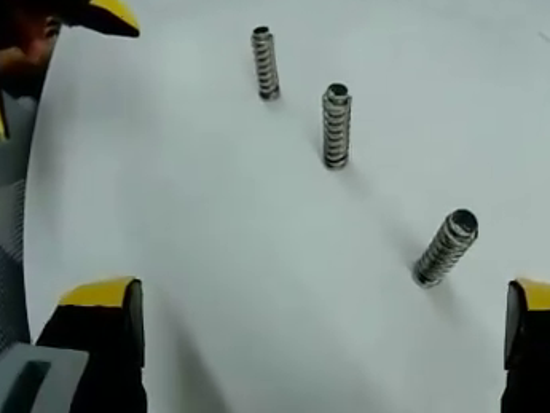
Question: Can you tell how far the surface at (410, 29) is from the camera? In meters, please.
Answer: 0.296 meters

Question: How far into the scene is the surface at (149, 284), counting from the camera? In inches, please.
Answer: 7.1 inches

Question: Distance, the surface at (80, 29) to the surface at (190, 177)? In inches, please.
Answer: 14.7 inches

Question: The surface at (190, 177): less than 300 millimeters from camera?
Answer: yes

